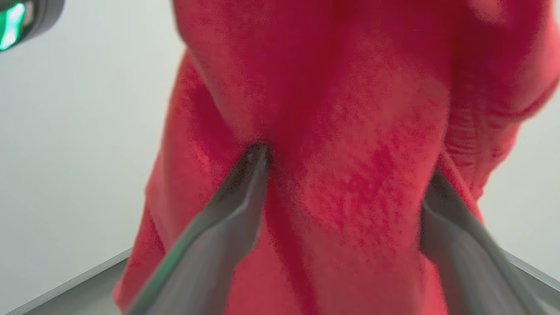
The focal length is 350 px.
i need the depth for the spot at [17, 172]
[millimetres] Maybe 473 millimetres.
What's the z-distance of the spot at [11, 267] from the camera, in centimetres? Looks like 52.8 centimetres.
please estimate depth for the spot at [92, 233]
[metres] Maybe 0.587 metres.
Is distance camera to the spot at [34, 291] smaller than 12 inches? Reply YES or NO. NO.
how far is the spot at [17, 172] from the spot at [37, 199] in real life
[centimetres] My estimate is 5.1 centimetres.
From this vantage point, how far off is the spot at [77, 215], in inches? About 21.9 inches.
